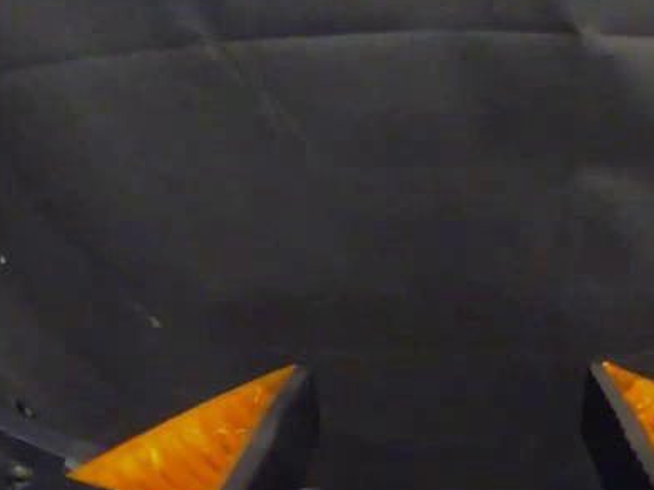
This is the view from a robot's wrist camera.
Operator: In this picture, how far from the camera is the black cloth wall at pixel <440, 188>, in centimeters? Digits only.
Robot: 49.2
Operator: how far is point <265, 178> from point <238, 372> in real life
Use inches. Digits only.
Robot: 12.0
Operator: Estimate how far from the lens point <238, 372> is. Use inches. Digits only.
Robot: 26.6
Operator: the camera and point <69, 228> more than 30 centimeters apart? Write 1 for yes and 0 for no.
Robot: 1
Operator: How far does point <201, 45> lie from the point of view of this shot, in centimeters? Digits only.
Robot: 46.2
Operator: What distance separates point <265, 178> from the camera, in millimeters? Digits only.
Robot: 523
